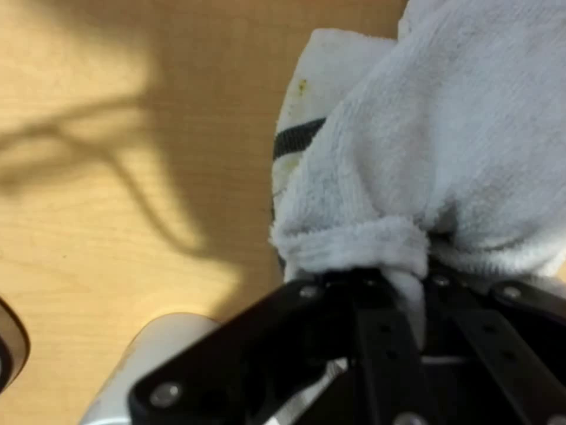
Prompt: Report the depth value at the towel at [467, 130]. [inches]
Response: Maybe 5.1 in.

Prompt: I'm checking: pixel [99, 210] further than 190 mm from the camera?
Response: Yep.

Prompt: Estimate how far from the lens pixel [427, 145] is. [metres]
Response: Pixel [427, 145] sits about 0.135 m away.

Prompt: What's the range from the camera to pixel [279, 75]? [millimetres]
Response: Roughly 216 mm.

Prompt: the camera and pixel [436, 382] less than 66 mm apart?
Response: Nope.

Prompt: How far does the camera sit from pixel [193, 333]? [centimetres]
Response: I'd estimate 26.3 cm.

